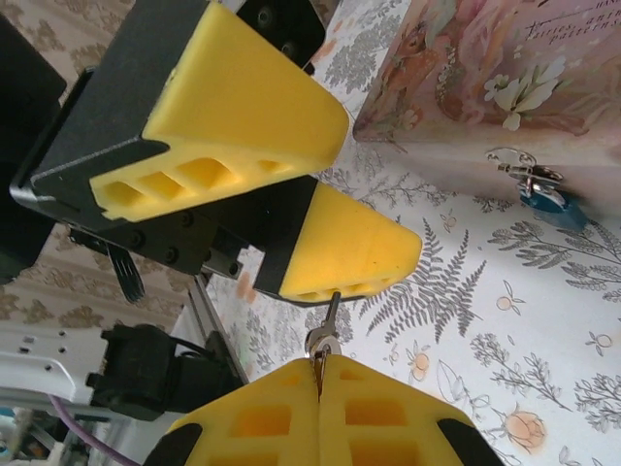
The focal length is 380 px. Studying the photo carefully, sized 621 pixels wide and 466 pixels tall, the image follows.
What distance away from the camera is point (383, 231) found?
0.15 meters

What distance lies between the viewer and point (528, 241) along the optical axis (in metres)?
0.22

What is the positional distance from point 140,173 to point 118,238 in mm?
52

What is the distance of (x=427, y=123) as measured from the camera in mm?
199

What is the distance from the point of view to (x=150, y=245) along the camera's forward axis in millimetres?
132

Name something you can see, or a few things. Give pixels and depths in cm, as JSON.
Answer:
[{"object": "small bluish metal padlock", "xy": [545, 202], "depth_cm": 17.9}, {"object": "thin dark metal key", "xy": [327, 325], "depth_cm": 10.4}]

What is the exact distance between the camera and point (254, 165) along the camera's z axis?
0.08m

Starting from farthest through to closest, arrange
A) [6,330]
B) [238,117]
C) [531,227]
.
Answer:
[6,330] → [531,227] → [238,117]

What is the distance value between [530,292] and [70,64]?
0.69m

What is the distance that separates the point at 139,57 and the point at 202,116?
2.6 centimetres

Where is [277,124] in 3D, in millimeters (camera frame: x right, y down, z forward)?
(-7, -22, 77)

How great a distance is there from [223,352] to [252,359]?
74mm

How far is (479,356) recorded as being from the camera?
21.9cm

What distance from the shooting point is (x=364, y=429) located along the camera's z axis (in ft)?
0.20

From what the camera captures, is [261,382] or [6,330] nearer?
[261,382]

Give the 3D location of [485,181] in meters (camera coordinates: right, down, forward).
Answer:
(0.100, -0.030, 0.219)

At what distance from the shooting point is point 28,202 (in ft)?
0.31

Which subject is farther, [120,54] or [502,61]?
[502,61]
